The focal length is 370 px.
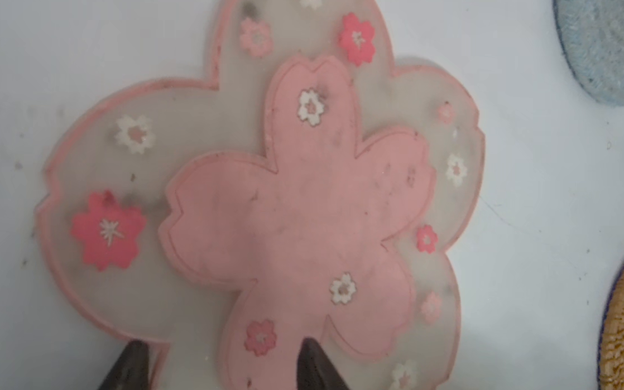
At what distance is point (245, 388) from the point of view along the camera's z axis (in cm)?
11.4

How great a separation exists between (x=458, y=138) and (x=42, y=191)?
145 millimetres

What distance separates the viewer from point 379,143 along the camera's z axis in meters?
0.134

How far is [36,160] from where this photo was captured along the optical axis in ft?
0.242

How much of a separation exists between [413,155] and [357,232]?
34mm

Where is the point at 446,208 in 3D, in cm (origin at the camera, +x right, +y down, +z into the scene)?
(4.8, 0.4, 16.0)

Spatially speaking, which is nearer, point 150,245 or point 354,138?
point 150,245

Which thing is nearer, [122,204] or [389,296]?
[122,204]

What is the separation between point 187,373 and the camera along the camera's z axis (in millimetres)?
103

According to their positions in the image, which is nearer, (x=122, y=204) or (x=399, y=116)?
(x=122, y=204)

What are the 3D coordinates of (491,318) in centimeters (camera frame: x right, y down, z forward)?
(7.2, 4.7, 18.7)

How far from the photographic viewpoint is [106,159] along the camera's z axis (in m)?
0.083

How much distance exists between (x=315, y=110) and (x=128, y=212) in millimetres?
62

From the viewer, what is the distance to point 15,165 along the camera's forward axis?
7.2 centimetres

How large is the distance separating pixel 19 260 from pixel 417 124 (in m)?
0.130

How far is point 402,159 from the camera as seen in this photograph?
141 millimetres

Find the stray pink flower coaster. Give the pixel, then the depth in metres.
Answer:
[296,218], 0.117 metres

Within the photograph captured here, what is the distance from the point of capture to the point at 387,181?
0.138 metres
